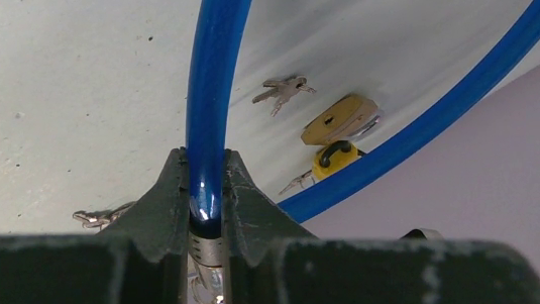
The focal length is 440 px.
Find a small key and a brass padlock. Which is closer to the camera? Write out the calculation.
Small key: at (287, 87), depth: about 25.8 cm
Brass padlock: at (348, 118), depth: about 34.0 cm
Compare the depths: 25.8 < 34.0
Answer: small key
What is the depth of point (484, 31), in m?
0.38
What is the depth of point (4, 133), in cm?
16.8
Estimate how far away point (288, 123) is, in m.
0.33
